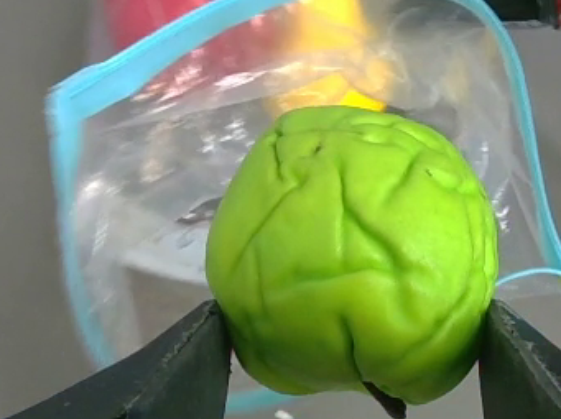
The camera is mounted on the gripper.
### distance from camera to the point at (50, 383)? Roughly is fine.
29 centimeters

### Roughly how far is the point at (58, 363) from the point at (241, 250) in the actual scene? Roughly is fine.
19 centimeters

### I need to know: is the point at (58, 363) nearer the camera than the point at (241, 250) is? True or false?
false

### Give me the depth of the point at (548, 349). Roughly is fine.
11 centimeters

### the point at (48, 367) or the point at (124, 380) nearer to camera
the point at (124, 380)

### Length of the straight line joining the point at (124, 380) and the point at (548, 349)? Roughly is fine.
7 centimeters

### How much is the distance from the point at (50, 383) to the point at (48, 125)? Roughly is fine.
12 centimeters

